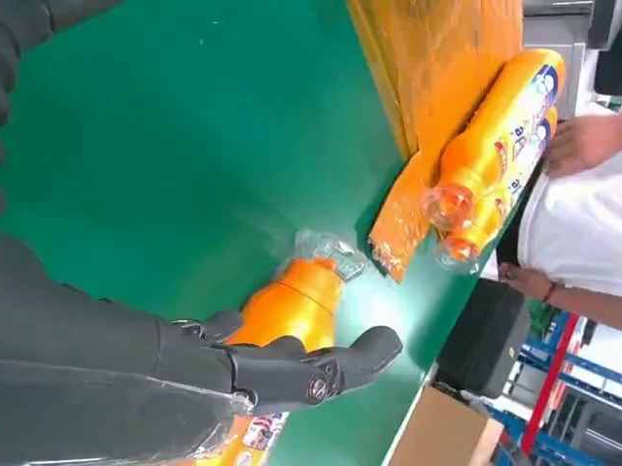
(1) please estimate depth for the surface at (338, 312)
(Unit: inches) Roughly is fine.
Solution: 18
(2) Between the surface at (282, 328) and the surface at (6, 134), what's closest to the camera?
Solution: surface at (6, 134)
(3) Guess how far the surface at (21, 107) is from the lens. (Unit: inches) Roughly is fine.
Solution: 8
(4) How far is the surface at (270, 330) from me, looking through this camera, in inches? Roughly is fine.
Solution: 13
